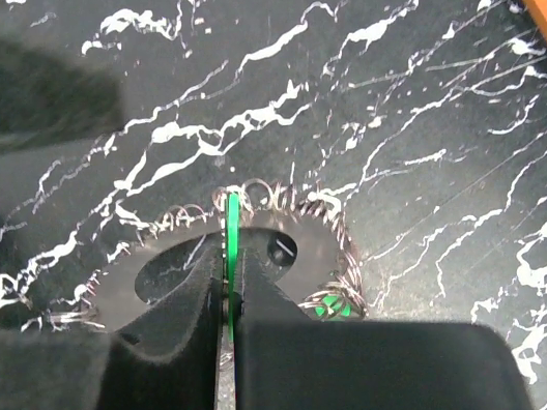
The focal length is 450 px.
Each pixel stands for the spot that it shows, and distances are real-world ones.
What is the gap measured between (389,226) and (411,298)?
46 millimetres

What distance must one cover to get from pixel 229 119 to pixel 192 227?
0.081m

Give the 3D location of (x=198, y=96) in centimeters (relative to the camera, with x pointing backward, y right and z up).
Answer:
(-32.4, -5.5, 7.9)

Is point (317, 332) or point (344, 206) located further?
point (344, 206)

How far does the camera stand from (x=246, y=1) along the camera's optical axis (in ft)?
1.106

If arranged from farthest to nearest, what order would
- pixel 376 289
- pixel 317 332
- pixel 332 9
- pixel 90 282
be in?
pixel 332 9, pixel 90 282, pixel 376 289, pixel 317 332

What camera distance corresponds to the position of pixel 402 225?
0.288m

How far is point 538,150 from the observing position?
28.9cm

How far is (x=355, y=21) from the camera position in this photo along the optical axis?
0.323m

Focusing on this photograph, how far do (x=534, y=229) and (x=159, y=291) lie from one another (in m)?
0.239

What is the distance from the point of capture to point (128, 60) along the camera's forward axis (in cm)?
33.8

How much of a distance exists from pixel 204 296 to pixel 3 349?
66 millimetres

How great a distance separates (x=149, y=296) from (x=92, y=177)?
0.097 meters

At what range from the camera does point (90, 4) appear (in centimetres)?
35.4

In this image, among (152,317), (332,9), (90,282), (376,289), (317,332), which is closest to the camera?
(317,332)

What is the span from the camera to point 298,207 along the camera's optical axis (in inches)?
11.70

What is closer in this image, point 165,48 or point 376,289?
point 376,289

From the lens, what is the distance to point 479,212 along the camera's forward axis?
284mm

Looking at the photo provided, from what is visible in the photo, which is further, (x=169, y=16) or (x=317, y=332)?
(x=169, y=16)

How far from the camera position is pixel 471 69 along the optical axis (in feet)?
1.002

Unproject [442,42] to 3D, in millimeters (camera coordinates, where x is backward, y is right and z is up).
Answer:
(-312, 116, 111)

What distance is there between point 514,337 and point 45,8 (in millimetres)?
416

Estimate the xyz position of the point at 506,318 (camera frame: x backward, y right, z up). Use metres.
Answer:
(-0.269, 0.137, -0.067)
